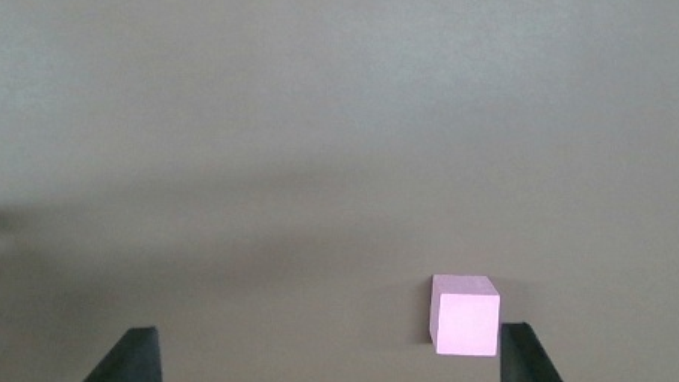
* **hand lateral shift for the pink cube (cm; count right as positive):** +10.7
